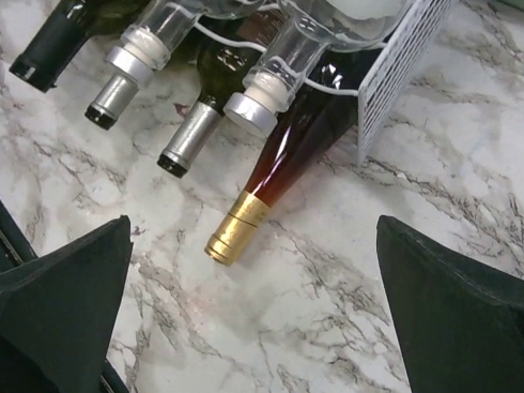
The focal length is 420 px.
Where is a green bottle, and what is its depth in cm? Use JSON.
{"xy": [224, 66], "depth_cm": 37.5}
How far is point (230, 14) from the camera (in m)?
0.30
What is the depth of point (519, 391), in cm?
6.5
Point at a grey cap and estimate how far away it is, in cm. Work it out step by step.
Pixel: (245, 110)
Endpoints: (229, 101), (272, 129)
Apparent size = sqrt((272 - 229)^2 + (129 - 101)^2) = 51 px
Physical size: about 3.1 cm
Depth = focal length * physical size / apparent size = 420 * 3.1 / 51 = 25.5 cm
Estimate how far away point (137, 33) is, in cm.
27.6
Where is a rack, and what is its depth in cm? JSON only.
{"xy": [387, 78], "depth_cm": 29.6}
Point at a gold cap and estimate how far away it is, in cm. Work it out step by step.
Pixel: (230, 239)
Endpoints: (215, 260), (258, 199)
Apparent size = sqrt((258 - 215)^2 + (260 - 199)^2) = 75 px
Physical size: about 6.2 cm
Depth = focal length * physical size / apparent size = 420 * 6.2 / 75 = 34.7 cm
